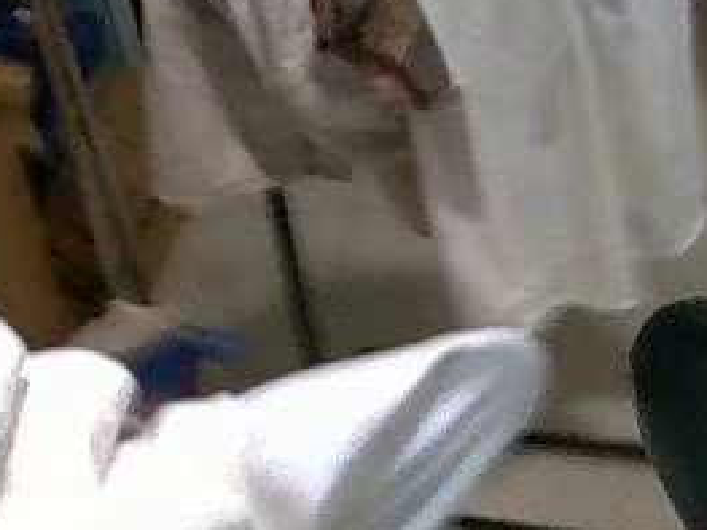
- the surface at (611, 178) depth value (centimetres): 95.5
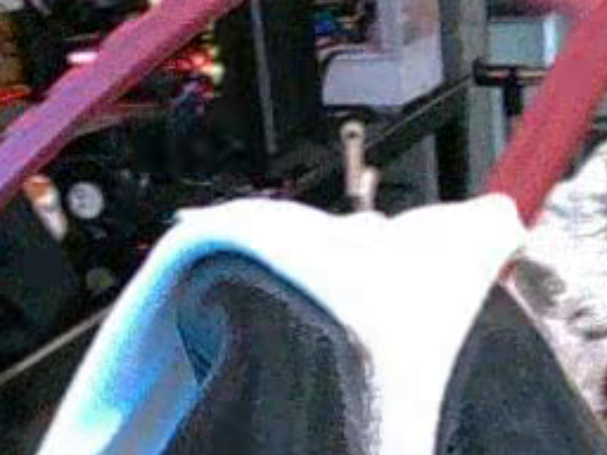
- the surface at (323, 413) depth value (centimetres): 6.9
